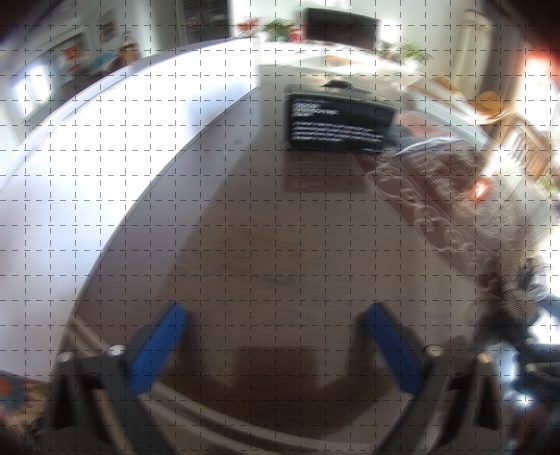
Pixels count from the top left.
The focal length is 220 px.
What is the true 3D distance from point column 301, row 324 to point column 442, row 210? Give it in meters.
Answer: 0.164
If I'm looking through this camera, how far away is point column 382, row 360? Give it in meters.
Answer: 0.094
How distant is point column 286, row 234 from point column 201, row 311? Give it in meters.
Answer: 0.070
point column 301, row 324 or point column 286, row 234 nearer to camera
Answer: point column 301, row 324
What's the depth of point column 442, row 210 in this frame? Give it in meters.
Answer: 0.152
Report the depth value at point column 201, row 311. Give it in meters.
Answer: 0.111
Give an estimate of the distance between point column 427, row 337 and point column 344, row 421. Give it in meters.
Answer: 0.070
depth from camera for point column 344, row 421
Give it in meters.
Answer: 0.077
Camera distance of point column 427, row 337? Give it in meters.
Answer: 0.098
